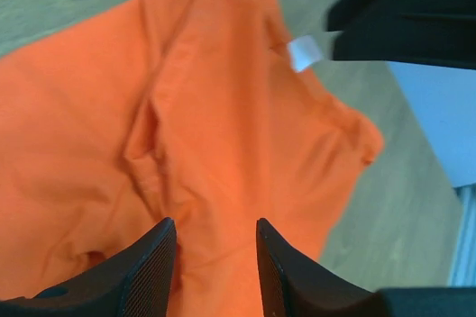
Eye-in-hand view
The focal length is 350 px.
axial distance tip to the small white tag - 19 centimeters
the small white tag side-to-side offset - right 7 centimeters
